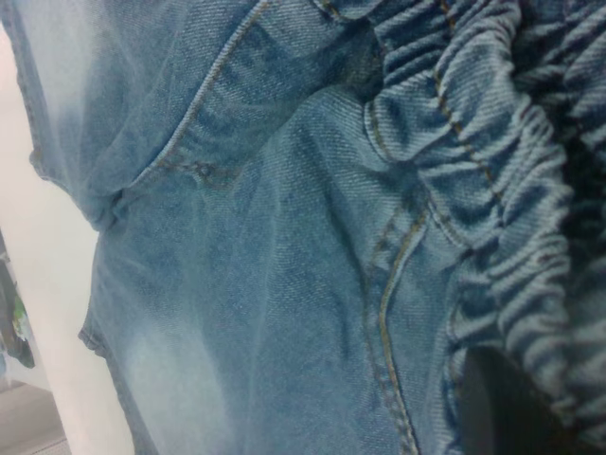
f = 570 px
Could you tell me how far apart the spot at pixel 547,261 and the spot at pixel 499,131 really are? 3.1 centimetres
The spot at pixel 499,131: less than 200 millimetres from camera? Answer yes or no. yes
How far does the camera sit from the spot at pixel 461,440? 13.4 centimetres
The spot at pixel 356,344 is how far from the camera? 21.4 centimetres
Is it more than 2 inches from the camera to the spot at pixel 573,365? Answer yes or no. yes
